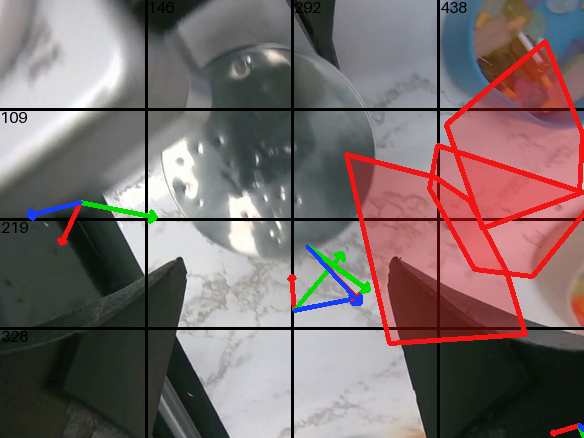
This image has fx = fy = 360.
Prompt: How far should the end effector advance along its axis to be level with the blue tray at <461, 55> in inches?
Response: ~4.3 inches

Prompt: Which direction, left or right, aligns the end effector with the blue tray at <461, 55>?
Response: Right

